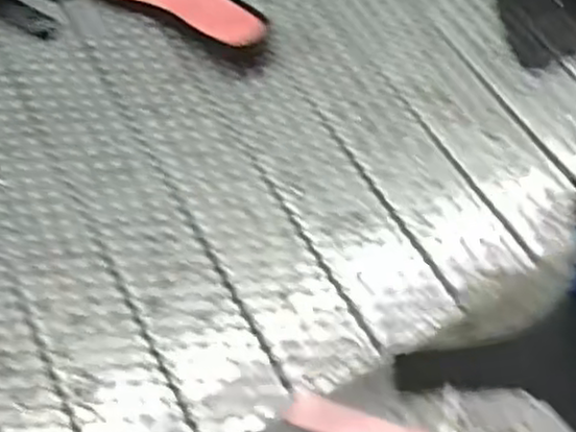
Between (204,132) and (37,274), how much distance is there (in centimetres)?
16.8

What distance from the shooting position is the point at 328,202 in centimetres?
57.7

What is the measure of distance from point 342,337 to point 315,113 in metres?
0.195

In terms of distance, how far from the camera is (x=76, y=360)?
526mm

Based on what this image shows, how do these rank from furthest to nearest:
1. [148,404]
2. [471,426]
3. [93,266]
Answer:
[93,266]
[148,404]
[471,426]

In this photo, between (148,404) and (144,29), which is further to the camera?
(144,29)

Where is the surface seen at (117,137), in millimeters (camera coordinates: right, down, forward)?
(-134, -61, 628)

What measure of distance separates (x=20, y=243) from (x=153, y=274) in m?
0.104

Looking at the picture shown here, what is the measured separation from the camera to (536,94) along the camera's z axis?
2.007 feet

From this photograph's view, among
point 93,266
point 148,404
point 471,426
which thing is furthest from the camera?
point 93,266

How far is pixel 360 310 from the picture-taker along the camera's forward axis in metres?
0.530

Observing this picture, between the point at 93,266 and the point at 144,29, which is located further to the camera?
the point at 144,29

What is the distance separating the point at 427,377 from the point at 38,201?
0.327m

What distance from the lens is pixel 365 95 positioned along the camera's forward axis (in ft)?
2.061

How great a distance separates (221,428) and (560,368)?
21.7cm

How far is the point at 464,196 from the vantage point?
57.1 centimetres

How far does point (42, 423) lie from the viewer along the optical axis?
50.7 centimetres

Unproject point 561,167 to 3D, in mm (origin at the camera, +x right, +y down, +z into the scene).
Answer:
(209, -37, 577)

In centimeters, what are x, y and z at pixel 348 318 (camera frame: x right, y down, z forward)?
(4.2, 7.1, 52.7)

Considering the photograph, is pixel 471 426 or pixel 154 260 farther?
pixel 154 260

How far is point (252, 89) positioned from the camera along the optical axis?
641mm

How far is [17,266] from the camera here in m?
0.568

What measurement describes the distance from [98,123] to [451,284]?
0.311 meters
